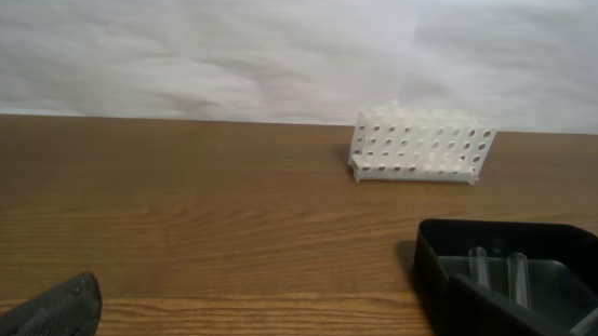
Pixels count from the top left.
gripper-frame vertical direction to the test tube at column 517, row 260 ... Down.
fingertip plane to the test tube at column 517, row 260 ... 229 millimeters.
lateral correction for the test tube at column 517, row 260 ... Right.
